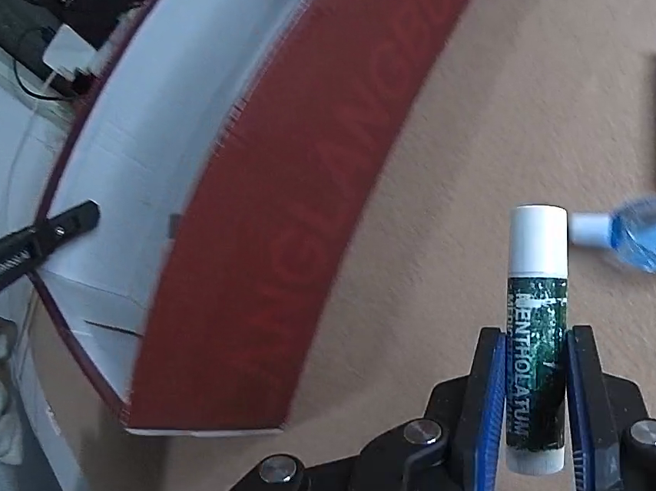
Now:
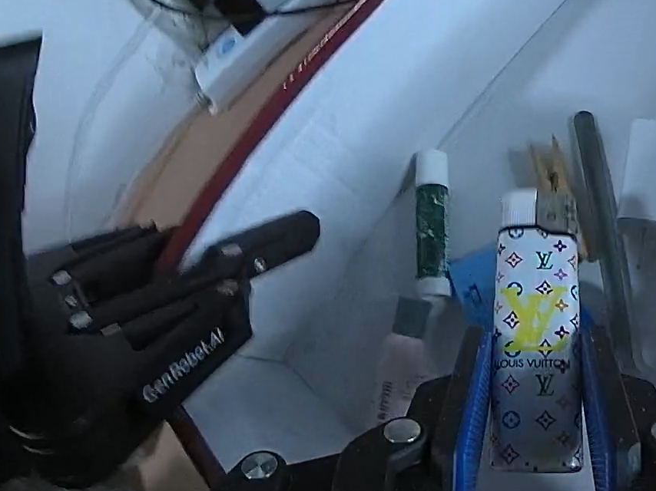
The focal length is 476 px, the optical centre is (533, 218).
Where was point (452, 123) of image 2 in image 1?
[202, 113]
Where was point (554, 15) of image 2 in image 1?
[261, 23]
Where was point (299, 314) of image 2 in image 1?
[130, 259]
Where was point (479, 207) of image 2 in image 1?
hidden
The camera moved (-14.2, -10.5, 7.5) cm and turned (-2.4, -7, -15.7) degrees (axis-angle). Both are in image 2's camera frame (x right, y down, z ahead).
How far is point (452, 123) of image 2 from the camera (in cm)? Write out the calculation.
Match in image 1: (202, 113)
Lens distortion: too large to triangulate
Depth ≈ 23.9 cm
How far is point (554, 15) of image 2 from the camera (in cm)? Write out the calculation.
Match in image 1: (261, 23)
Lens distortion: too large to triangulate
Depth ≈ 25.5 cm
